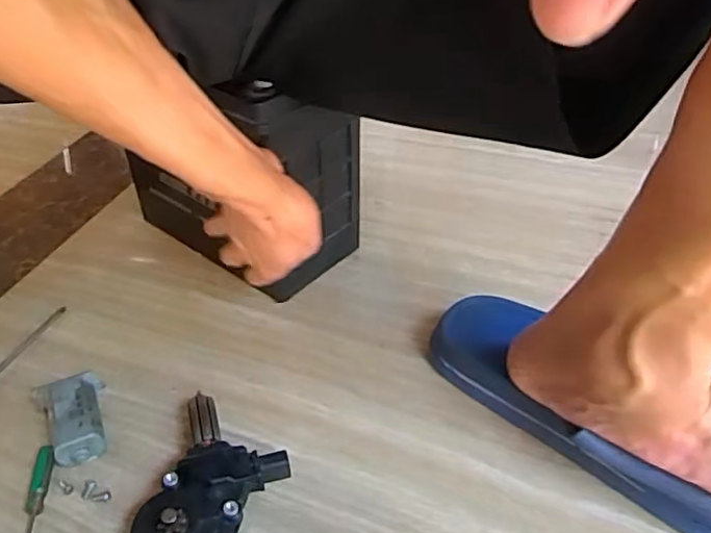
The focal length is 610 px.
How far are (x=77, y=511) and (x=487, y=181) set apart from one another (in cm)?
54.4

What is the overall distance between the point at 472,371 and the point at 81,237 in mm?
455

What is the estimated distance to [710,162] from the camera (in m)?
0.28

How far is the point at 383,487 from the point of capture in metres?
0.43

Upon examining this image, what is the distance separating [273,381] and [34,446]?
197 mm

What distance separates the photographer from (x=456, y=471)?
444 millimetres

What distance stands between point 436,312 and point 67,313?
0.35 metres

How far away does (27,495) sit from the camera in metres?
0.41

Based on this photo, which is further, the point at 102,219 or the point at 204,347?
the point at 102,219

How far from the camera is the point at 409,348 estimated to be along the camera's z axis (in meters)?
0.55

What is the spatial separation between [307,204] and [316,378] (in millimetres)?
150

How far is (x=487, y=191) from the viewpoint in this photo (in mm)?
716

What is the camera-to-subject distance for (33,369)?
20.08 inches

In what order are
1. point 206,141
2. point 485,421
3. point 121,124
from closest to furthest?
point 121,124, point 206,141, point 485,421

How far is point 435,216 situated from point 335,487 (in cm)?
34.7

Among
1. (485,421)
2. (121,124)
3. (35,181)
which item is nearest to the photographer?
(121,124)

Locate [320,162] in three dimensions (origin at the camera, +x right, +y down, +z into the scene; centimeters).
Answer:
(-3.1, -8.8, 52.5)

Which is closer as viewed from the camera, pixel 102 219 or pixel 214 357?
pixel 214 357

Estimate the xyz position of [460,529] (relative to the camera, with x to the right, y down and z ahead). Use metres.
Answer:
(0.069, 0.174, 0.408)

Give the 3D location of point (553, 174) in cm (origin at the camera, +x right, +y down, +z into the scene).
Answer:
(22.4, -10.4, 74.1)

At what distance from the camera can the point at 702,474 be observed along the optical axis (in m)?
0.38

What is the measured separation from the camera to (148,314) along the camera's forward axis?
1.899ft

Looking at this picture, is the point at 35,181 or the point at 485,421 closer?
the point at 485,421
